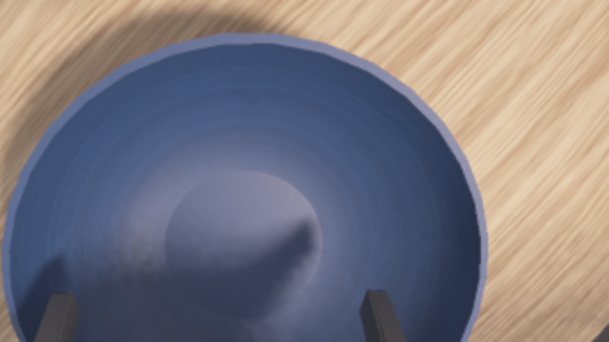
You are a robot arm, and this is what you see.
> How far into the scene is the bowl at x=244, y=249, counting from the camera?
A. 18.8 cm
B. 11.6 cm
A
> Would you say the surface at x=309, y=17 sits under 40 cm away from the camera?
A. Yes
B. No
A
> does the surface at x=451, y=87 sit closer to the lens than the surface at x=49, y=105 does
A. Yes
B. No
B
